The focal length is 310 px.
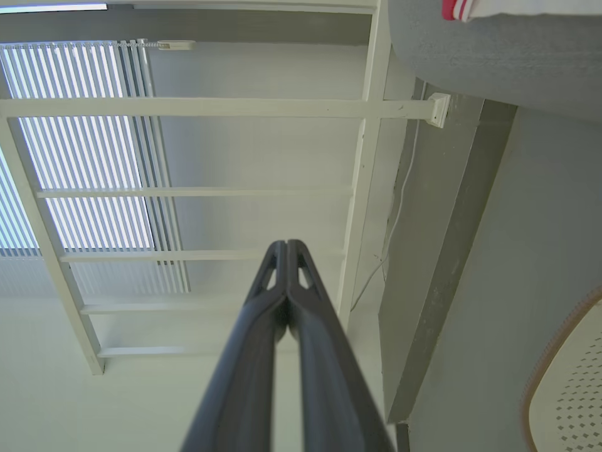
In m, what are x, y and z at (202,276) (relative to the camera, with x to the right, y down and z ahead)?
(-0.375, 0.194, 1.144)

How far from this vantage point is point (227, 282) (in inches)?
45.97

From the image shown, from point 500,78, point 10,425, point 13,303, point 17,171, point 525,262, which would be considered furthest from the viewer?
point 13,303

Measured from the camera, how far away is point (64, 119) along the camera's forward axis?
2.683 ft

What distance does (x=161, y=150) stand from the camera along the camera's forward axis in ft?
2.92

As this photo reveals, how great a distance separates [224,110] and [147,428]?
1060 mm

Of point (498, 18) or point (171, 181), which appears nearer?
point (498, 18)

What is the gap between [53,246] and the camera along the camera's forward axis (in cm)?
80.8

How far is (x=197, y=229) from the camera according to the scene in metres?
1.09

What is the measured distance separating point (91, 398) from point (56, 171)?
2.624ft

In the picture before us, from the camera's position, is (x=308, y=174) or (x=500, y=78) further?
(x=308, y=174)

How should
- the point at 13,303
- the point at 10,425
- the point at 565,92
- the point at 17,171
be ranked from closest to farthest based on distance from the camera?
the point at 565,92 < the point at 17,171 < the point at 10,425 < the point at 13,303

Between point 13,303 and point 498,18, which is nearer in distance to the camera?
point 498,18

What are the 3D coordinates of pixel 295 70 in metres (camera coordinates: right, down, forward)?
(-0.016, -0.458, 0.898)

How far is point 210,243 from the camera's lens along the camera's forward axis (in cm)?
112.6

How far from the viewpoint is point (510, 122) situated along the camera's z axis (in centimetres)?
61.9

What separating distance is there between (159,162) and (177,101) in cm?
31.2

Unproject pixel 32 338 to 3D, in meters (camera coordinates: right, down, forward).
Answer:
(-1.060, 0.444, 1.099)

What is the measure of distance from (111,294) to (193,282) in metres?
0.33

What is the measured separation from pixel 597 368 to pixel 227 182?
3.096 feet

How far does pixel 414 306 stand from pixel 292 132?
2.071 feet

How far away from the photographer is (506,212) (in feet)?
2.13

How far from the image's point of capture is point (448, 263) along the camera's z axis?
77.4 cm
